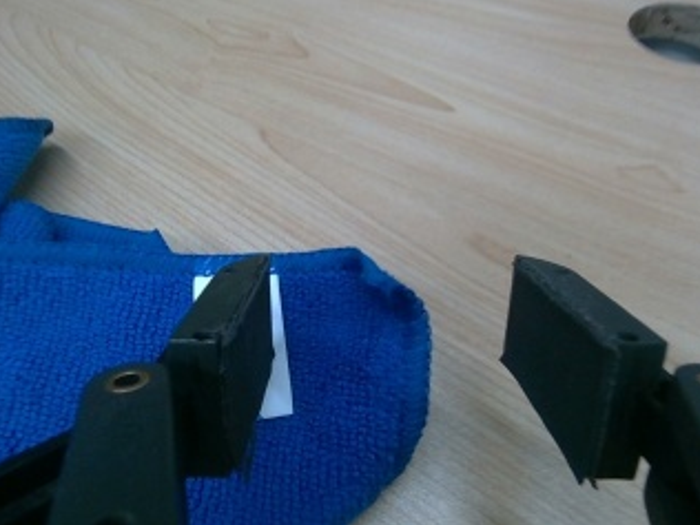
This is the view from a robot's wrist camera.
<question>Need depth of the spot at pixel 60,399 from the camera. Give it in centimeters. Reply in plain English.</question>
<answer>The estimated depth of the spot at pixel 60,399 from the camera is 9.5 cm.</answer>
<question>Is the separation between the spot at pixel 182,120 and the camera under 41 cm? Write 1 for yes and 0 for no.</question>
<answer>1</answer>
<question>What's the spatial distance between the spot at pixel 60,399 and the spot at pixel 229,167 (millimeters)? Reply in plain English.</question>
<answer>From the spot at pixel 60,399 to the spot at pixel 229,167 it is 103 mm.</answer>
